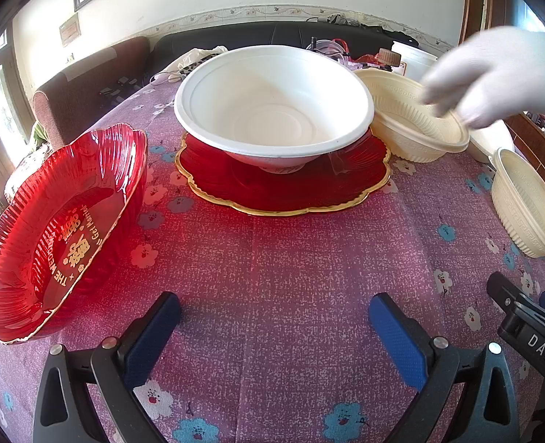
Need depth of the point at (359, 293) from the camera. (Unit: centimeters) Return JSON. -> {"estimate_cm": 11.2}
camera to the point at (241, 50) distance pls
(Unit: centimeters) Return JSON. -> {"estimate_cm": 16.2}
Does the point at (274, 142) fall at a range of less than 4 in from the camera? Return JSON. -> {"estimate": false}
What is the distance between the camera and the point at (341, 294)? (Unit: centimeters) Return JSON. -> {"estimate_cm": 11.3}
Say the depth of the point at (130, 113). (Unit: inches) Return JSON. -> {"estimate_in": 10.8}
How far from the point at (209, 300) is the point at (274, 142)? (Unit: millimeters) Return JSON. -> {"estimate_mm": 124}
